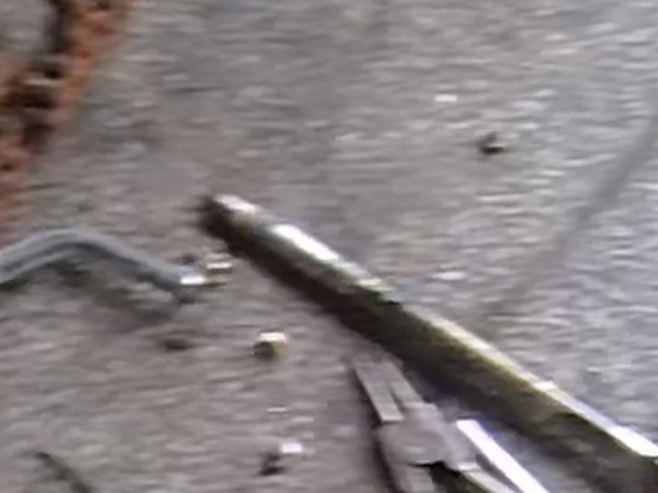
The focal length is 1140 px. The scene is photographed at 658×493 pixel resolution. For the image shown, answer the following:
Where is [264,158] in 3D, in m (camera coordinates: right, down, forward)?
(-0.029, -0.040, 0.524)

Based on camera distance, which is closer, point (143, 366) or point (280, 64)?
point (143, 366)

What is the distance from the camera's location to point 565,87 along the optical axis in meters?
0.527

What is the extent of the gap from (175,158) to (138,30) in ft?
0.229

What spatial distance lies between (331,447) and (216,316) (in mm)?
77

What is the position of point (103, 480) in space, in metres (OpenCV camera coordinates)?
(-0.093, 0.098, 0.477)

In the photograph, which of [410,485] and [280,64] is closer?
[410,485]

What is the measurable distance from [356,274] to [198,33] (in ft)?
0.491

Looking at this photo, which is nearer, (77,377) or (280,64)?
(77,377)

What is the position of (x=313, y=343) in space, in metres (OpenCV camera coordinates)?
(-0.007, 0.041, 0.488)

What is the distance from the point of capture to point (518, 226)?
50.2cm

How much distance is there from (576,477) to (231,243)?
180mm

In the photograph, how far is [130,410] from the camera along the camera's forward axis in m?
0.485

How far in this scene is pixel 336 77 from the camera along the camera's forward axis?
21.22 inches

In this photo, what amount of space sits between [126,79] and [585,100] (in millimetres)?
214

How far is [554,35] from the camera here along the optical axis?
21.22 inches

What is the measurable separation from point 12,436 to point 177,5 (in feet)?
0.714

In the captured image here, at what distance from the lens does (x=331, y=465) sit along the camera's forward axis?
474 millimetres

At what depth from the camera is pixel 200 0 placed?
559 mm

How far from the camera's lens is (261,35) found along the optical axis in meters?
0.550

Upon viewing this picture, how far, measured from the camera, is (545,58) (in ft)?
1.753
